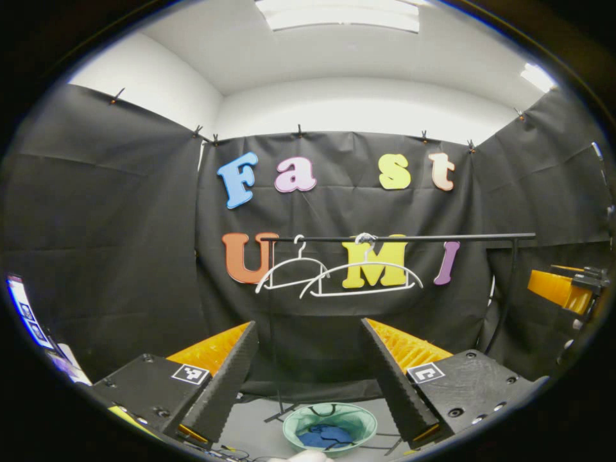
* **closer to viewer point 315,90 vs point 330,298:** Point 330,298.
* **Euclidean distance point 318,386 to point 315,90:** 2186 millimetres.
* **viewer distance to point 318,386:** 856 millimetres.
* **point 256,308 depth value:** 941 millimetres.
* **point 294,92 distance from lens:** 1185 millimetres.
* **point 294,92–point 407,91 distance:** 812 millimetres.
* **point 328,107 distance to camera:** 1076 millimetres.
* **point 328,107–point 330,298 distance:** 1254 millimetres.
